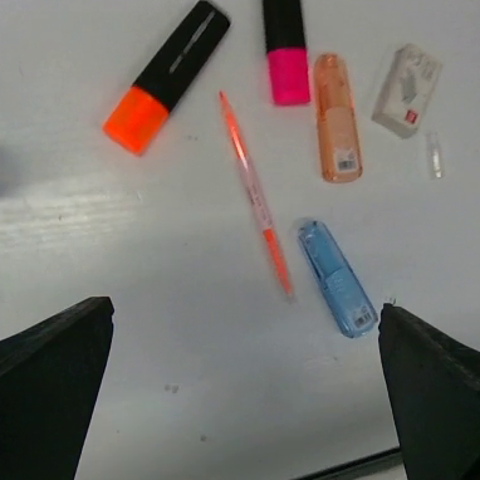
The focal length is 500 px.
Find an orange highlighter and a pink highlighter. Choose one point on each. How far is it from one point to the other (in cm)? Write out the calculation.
Orange highlighter: pixel (169, 74), depth ≈ 29.3 cm
Pink highlighter: pixel (283, 20), depth ≈ 31.0 cm
Offset across the image ≈ 8.0 cm
Depth offset = 31.0 - 29.3 = 1.7 cm
Total distance = √(offset across the image² + depth offset²) = √(8.0² + 1.7²) = 8.2 cm
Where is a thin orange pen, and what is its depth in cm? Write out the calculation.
Position in the image: (255, 194)
Edges: (221, 92), (289, 297)
Size in the image = √((289 - 221)² + (297 - 92)²) = 216 px
Real size ≈ 14.1 cm
Distance = focal length × real size / size in the image = 500 × 14.1 / 216 = 32.6 cm
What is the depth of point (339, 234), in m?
0.34
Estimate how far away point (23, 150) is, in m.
0.29
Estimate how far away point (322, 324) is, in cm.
34.1
